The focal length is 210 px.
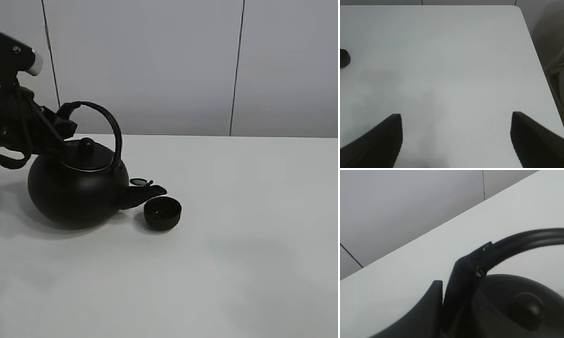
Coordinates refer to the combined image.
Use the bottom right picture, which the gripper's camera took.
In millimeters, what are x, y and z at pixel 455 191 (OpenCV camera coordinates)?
(5, -166, 557)

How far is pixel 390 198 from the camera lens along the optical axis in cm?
46.6

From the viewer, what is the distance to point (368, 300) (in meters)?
0.342

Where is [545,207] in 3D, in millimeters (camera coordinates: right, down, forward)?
(173, -90, 404)

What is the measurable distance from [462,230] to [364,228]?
0.221 m

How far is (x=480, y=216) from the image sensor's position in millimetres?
431

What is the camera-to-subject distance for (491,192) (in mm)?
631

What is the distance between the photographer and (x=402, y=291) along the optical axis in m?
0.339

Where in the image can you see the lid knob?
(525, 306)

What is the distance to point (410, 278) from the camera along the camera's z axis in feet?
1.164

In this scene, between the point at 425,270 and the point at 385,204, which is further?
the point at 385,204

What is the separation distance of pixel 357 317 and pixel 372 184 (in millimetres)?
257

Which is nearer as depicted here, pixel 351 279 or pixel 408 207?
pixel 351 279

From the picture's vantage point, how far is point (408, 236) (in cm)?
55.6

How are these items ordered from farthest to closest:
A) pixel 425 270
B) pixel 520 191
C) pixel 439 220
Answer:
pixel 439 220 > pixel 520 191 > pixel 425 270

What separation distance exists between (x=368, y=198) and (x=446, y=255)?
0.686 feet

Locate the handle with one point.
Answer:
(525, 240)

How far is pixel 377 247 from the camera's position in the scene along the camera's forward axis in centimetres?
51.9

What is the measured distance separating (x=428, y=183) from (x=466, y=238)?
0.629 ft
